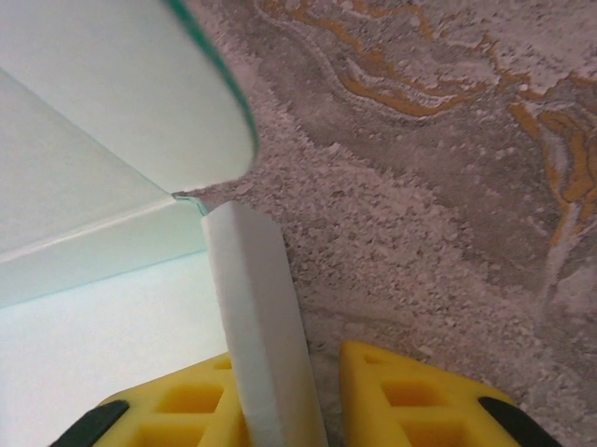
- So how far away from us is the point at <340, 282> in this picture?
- 9.9 cm from the camera.
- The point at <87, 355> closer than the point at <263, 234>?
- no
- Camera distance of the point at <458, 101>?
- 9.2 cm from the camera.
